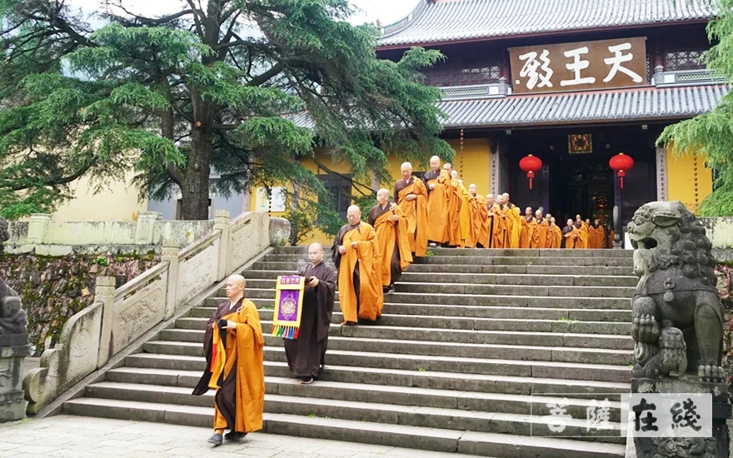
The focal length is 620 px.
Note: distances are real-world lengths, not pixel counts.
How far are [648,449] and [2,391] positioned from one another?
5.86 m

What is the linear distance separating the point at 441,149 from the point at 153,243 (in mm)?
6251

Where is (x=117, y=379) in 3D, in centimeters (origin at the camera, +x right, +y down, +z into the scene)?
(-284, 171, 702)

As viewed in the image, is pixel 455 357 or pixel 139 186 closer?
pixel 455 357

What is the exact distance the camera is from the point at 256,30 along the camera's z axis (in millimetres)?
12555

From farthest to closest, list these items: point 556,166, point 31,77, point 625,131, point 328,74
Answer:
point 556,166
point 625,131
point 328,74
point 31,77

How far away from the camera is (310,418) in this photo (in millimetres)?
5781

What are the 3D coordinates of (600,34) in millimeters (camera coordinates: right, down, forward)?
(5975, -4956, 15695)

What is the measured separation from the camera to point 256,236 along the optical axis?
10133mm

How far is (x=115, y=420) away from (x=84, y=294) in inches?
191

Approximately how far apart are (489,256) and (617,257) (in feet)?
5.77

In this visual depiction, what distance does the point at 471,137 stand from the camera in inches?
624

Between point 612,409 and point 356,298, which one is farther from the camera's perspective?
point 356,298

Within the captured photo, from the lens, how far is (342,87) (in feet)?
41.7

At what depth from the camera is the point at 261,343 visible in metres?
5.32

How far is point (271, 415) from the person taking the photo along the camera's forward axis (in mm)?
5914

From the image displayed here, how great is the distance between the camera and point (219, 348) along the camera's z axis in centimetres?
520

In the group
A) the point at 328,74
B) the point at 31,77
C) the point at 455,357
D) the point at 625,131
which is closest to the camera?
the point at 455,357

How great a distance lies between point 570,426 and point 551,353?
1.18 metres

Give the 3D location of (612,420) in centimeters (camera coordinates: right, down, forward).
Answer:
(208, 162, 521)

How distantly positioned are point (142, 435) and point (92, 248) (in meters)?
5.94

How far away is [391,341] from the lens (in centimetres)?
686
